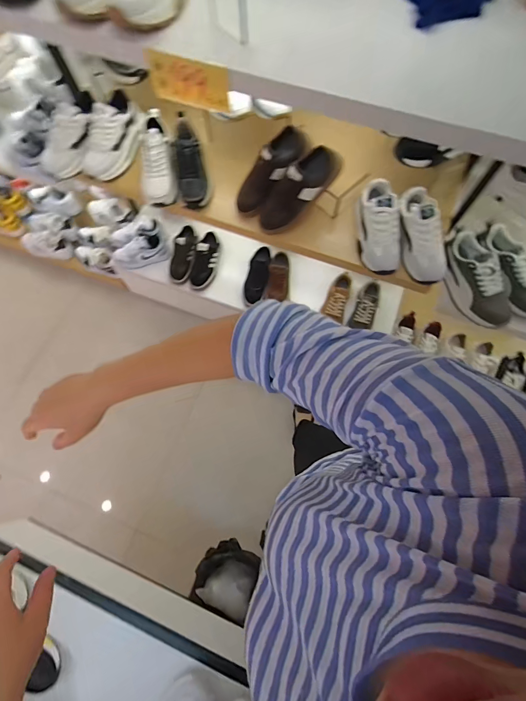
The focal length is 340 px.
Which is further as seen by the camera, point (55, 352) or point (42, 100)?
point (55, 352)

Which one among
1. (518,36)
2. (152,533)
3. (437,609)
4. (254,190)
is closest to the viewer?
(437,609)

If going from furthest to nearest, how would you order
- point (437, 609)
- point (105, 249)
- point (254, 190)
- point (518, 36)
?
1. point (105, 249)
2. point (254, 190)
3. point (518, 36)
4. point (437, 609)

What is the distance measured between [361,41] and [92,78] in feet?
2.62

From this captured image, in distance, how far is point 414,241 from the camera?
2.841ft

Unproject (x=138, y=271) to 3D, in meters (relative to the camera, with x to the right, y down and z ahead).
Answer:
(-0.535, -0.338, 1.450)

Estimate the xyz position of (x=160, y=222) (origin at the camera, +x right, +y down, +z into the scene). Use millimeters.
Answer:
(-438, -546, 1438)

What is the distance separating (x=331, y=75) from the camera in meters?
0.74

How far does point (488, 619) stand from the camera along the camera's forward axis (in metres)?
0.16

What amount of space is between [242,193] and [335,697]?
100.4cm

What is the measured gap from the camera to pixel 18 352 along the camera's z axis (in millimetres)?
1795

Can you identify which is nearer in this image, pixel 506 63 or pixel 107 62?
pixel 506 63

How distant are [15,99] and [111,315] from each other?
936mm

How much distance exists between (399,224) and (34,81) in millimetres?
1193

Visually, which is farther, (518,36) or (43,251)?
(43,251)

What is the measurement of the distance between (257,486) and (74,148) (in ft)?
3.79

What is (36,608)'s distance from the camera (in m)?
0.35

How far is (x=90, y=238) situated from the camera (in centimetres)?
162.5

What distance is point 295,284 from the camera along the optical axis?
172.1 cm

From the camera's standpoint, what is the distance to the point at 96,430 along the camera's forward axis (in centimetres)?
140.9

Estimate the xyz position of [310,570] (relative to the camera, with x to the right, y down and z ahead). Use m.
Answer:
(0.039, 0.184, 0.281)

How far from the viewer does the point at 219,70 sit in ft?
1.93

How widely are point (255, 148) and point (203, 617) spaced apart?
1.33 metres
